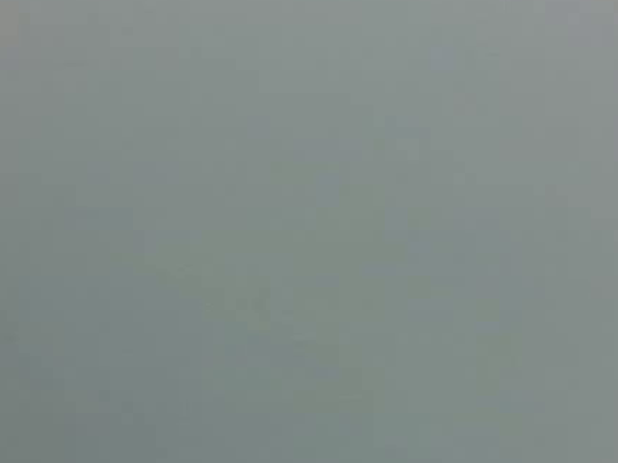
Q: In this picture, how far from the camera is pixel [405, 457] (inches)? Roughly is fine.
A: Maybe 20 in.
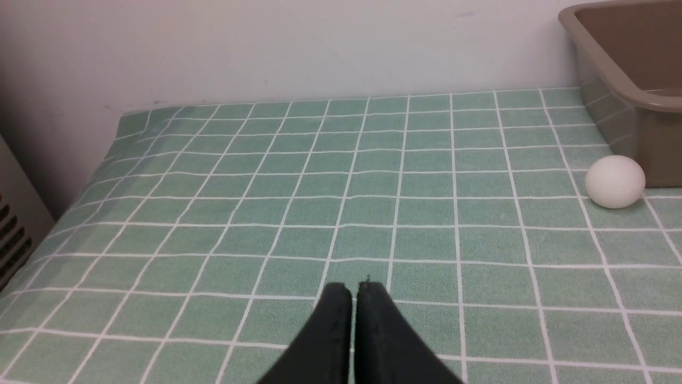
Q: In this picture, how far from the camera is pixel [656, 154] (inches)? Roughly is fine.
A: Maybe 14 in.
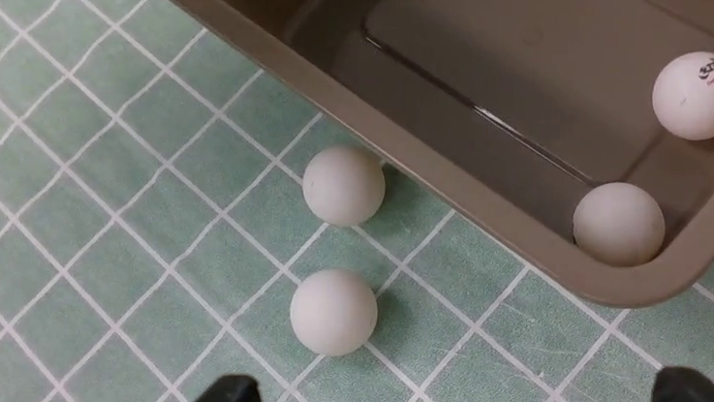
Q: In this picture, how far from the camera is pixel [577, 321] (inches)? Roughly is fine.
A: Maybe 16 in.
